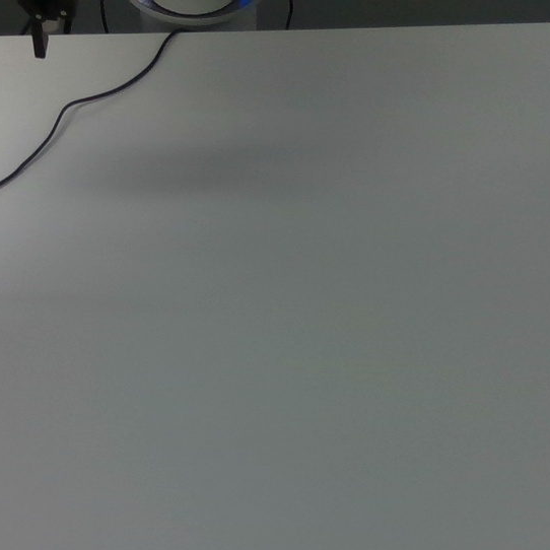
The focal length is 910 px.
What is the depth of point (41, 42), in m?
0.660
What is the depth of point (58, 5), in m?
0.626
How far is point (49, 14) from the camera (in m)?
0.640
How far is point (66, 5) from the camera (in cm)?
62.5
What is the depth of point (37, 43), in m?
0.660
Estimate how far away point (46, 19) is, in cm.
64.5
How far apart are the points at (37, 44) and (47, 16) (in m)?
0.030
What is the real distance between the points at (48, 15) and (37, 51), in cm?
3.3
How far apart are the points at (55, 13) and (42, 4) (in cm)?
1.2
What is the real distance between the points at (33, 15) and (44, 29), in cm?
1.9
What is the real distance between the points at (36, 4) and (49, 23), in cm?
2.2
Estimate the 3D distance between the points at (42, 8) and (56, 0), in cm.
1.5
